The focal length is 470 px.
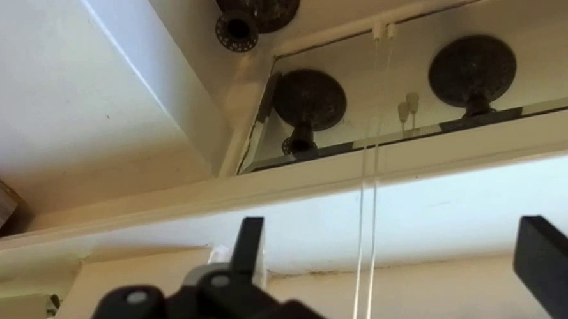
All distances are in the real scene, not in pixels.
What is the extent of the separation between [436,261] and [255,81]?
0.927ft

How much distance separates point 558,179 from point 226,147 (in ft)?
0.885

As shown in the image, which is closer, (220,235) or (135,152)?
(220,235)

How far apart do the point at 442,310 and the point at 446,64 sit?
1.014ft

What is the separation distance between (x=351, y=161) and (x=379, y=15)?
8.76 inches

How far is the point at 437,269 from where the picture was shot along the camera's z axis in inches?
12.20

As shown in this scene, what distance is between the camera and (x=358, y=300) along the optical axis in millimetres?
320

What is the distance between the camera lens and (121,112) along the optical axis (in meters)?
0.365

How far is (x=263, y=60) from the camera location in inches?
21.11

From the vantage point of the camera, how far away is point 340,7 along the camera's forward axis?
0.495m

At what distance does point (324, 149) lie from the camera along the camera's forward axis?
38.0 centimetres

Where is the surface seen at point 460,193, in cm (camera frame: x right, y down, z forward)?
(10.2, 2.0, 26.5)

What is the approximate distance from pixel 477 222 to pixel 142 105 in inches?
9.81

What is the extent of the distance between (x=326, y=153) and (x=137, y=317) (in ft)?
0.920

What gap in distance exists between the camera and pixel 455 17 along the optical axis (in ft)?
1.564

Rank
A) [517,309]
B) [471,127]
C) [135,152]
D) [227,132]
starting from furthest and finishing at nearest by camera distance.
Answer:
[227,132] > [135,152] > [471,127] > [517,309]

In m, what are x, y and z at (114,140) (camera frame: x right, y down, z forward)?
(-0.137, -0.015, 0.388)

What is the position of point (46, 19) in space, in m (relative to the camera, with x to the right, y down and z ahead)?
(-0.155, -0.092, 0.317)

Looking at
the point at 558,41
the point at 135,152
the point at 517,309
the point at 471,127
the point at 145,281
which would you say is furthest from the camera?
the point at 558,41

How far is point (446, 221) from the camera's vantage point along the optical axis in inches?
11.14

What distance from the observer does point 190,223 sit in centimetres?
33.1

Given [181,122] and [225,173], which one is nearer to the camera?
[181,122]
